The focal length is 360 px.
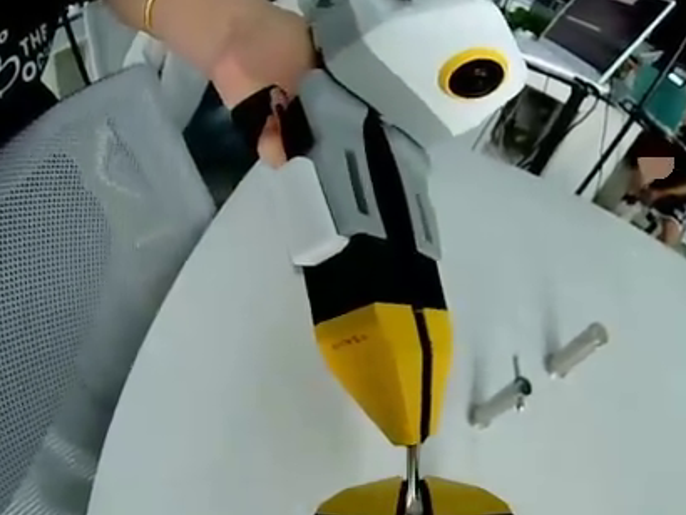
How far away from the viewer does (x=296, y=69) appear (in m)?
0.123

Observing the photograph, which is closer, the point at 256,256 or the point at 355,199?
the point at 355,199

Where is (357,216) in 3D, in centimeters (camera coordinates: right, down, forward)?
(0.4, -1.2, 10.4)

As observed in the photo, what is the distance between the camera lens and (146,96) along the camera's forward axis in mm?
252

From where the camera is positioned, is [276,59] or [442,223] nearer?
[276,59]

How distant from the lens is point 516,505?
179 mm

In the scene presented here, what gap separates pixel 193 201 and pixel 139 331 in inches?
5.10

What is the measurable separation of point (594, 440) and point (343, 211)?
0.293 metres

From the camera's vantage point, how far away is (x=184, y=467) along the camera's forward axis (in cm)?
17.8

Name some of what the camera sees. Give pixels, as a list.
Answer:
- cotter pin (414, 469)

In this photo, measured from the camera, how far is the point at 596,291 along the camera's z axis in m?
0.342

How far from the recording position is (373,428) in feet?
0.699

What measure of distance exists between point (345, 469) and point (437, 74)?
217mm

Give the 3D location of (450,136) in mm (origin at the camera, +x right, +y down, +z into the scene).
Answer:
(48, -58, 154)

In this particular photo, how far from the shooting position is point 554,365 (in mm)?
253

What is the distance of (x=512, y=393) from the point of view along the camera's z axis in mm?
180

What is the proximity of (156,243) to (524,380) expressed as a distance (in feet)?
1.024

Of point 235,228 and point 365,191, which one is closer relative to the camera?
point 365,191
